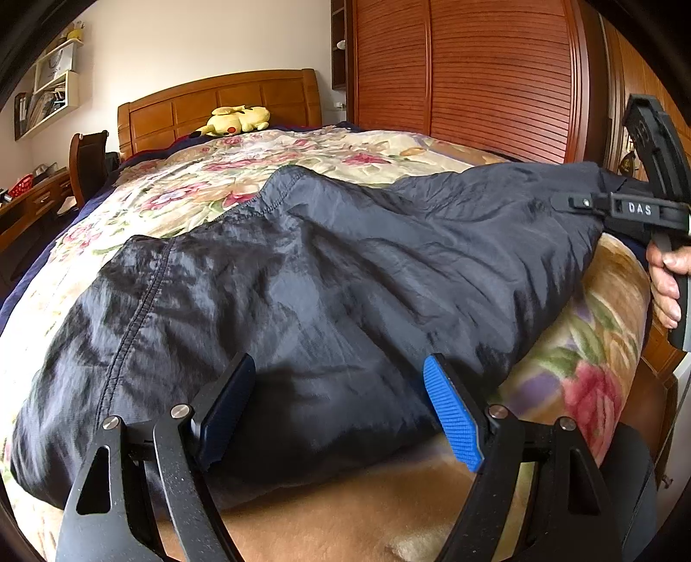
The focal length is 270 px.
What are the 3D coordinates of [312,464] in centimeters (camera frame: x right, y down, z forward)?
(-1.0, 6.8, 8.9)

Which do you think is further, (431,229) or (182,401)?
(431,229)

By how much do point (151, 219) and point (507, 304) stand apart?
0.56m

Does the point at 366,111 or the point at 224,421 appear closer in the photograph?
the point at 224,421

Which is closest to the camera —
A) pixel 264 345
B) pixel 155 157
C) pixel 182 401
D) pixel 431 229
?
pixel 182 401

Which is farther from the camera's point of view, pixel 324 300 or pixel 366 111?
pixel 366 111

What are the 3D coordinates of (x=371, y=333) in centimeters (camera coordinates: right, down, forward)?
(1.6, 2.0, 12.8)

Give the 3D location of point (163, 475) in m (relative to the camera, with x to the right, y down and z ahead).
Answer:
(-0.042, 0.045, 0.043)

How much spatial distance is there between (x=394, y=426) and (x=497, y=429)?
0.157ft

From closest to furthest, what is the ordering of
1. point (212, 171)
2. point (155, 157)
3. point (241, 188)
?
point (241, 188)
point (212, 171)
point (155, 157)

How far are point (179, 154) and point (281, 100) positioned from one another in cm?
78.2

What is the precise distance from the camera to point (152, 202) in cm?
51.3

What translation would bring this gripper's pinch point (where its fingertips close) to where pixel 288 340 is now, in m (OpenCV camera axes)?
(-0.025, -0.011, 0.001)

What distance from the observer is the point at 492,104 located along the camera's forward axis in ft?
2.11

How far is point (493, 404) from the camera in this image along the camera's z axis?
7.1 centimetres

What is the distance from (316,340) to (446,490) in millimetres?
97

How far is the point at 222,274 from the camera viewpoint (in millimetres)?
181

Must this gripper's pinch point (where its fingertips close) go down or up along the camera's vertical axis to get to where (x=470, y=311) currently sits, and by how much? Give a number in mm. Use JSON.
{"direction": "up", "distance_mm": 24}

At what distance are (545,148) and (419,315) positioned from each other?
87.0 centimetres

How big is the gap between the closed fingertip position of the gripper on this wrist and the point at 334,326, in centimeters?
1.8

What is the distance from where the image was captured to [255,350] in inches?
5.06

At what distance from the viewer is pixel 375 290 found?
15.1 cm

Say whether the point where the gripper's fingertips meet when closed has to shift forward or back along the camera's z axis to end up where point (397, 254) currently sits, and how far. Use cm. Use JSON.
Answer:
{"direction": "forward", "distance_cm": 5.8}

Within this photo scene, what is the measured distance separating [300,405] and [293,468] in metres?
0.03

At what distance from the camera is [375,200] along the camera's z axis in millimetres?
266

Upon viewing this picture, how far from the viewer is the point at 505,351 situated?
0.388 ft

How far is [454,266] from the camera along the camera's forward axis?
17.1cm
